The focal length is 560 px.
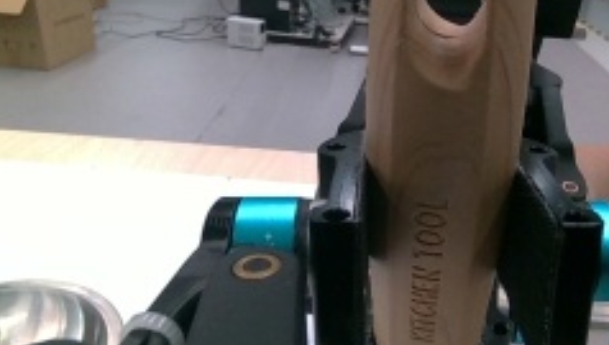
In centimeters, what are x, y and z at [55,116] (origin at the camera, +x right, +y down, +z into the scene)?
(-91.0, -21.2, 218.3)

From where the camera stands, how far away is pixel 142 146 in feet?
2.063

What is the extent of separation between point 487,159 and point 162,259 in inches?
14.65

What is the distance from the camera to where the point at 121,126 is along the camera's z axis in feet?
6.914

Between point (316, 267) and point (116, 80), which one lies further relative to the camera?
point (116, 80)

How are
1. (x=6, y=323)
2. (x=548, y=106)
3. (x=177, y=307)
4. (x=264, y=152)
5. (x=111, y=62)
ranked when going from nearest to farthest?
1. (x=177, y=307)
2. (x=548, y=106)
3. (x=6, y=323)
4. (x=264, y=152)
5. (x=111, y=62)

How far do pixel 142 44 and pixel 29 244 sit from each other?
2719 millimetres

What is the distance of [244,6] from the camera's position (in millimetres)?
3095

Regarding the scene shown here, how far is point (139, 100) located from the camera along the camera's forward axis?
231.9cm

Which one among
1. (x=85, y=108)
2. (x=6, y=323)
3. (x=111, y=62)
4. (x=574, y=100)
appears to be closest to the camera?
(x=6, y=323)

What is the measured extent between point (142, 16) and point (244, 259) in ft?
12.147

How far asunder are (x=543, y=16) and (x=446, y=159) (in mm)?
107

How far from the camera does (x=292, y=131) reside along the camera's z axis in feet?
6.929

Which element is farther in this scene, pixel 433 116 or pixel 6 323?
pixel 6 323

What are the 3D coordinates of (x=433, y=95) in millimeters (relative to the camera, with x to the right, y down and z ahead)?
(20, -12, 84)

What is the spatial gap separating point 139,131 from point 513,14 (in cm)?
209.9

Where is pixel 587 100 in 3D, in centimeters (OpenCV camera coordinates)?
(131.9, -33.5, 243.3)

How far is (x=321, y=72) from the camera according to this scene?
8.919 feet

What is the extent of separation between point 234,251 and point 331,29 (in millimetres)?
3277

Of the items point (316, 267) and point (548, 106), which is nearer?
point (316, 267)

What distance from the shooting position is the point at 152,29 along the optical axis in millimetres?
3256

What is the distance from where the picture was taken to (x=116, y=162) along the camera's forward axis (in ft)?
1.928

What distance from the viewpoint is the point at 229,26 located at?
3002 millimetres
